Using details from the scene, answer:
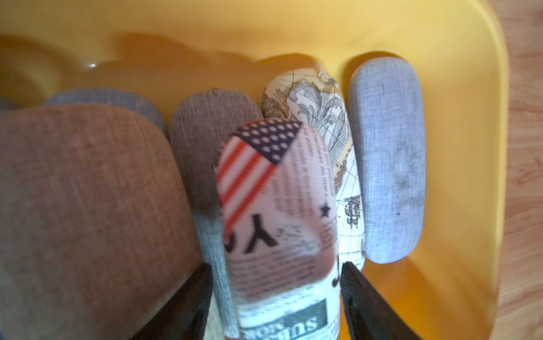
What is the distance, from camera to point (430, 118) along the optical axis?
0.161 meters

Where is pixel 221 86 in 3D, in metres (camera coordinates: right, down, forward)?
(-0.037, -0.052, 0.136)

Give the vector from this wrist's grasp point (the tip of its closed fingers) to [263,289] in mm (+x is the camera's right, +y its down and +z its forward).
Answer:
(-4, -2, -16)

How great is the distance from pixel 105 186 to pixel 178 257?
3.7 cm

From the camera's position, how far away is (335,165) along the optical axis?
0.421ft

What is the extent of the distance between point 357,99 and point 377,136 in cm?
3.0

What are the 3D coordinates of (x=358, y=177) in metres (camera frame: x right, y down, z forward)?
(0.064, 0.008, 0.144)

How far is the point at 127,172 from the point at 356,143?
141 mm

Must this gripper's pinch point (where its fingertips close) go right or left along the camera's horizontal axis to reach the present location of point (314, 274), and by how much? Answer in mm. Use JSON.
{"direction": "right", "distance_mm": 17}

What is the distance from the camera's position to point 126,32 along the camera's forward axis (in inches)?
4.02

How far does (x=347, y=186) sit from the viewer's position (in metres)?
0.131

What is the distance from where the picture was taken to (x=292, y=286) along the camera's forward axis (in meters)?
0.080

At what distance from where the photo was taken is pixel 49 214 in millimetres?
60

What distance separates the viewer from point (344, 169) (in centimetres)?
13.1

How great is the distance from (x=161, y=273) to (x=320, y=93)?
0.407 feet

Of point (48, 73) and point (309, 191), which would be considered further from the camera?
point (48, 73)

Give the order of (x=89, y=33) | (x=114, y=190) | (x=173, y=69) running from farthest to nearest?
(x=173, y=69) → (x=89, y=33) → (x=114, y=190)

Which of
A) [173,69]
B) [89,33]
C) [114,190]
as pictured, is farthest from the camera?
[173,69]

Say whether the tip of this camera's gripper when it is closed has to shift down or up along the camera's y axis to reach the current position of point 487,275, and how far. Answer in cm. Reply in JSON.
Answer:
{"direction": "down", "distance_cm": 2.7}

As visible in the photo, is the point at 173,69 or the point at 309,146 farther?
the point at 173,69

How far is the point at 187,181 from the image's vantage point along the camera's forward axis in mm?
106

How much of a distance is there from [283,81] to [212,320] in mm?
137

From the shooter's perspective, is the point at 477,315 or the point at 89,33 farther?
the point at 477,315

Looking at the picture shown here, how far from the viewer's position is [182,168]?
10.6 cm

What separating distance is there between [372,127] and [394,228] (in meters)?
0.075

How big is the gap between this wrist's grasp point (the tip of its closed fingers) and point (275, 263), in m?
0.021

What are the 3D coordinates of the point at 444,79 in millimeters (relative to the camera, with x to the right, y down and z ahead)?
(132, -62, 146)
